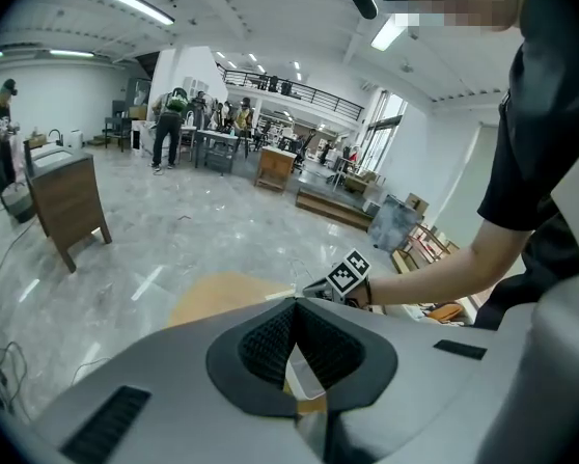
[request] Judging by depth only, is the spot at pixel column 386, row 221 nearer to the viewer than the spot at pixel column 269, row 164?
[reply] Yes.
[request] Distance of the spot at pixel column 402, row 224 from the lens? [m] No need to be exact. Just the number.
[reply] 2.1
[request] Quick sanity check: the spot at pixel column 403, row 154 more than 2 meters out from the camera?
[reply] Yes.
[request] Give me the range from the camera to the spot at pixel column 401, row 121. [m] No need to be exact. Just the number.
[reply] 2.9
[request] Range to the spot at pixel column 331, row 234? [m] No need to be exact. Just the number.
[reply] 2.3
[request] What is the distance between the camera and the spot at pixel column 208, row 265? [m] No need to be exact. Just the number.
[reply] 1.2
